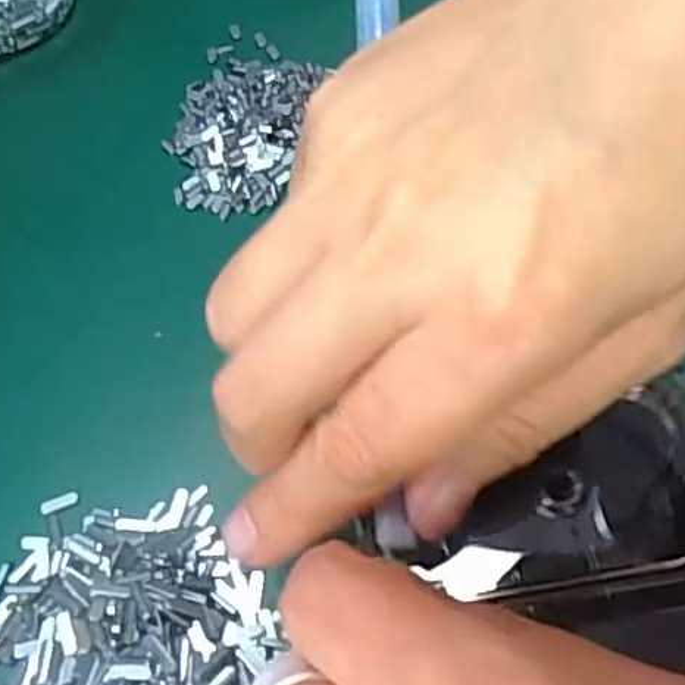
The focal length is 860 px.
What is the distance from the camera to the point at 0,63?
0.367 meters

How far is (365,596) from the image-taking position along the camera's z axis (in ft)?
0.446

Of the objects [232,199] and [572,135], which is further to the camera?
[232,199]

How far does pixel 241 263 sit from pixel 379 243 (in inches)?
1.51

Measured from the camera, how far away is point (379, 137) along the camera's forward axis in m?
0.156

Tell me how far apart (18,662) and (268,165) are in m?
0.192

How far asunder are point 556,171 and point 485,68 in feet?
0.084

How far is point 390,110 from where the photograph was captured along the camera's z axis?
0.517 feet

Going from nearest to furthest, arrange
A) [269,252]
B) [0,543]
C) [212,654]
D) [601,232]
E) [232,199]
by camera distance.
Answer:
[601,232] < [269,252] < [212,654] < [232,199] < [0,543]

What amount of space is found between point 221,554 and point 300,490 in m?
0.097

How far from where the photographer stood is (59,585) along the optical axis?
9.66 inches

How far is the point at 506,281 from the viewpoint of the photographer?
140 millimetres

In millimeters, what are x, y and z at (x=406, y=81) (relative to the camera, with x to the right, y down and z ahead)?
(12, -49, 160)

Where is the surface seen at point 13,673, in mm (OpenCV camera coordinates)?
(-93, 93, 240)

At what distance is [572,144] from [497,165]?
13 mm

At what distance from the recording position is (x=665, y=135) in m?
0.147

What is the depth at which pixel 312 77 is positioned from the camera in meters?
0.353

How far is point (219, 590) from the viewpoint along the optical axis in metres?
0.253

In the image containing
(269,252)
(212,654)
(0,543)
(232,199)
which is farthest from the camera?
(0,543)

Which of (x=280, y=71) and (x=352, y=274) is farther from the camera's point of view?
(x=280, y=71)

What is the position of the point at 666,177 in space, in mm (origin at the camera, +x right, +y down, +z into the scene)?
(54, -28, 147)

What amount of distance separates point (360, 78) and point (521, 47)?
0.030m
